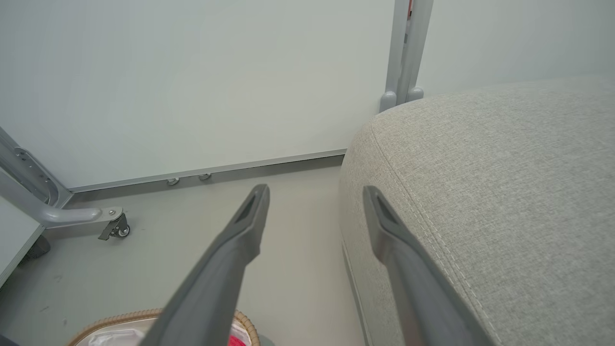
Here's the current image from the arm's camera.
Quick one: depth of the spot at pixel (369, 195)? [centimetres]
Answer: Looks like 9.8 centimetres.
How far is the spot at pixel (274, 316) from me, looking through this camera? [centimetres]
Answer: Roughly 44.0 centimetres from the viewpoint.
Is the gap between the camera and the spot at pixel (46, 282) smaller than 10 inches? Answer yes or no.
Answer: No.
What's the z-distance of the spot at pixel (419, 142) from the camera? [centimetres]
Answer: Looks like 25.0 centimetres.
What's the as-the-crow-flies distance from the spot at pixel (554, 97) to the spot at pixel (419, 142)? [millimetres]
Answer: About 173 millimetres.
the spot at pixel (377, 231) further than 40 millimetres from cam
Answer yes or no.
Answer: Yes.
